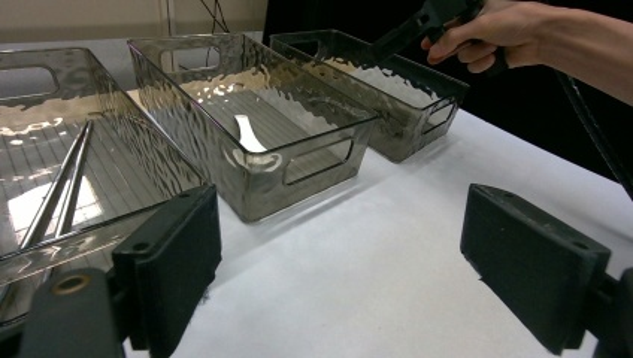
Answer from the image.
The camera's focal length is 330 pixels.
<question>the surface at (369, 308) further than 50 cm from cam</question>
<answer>no</answer>
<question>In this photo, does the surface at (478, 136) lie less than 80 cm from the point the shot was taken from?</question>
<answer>yes</answer>
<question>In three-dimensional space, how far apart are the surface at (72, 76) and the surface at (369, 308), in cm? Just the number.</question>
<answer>37.1</answer>
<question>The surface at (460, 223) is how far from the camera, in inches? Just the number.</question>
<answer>13.3</answer>
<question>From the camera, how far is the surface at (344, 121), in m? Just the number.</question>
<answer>0.363</answer>
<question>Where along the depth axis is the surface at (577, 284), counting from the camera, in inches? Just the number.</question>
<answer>2.5</answer>
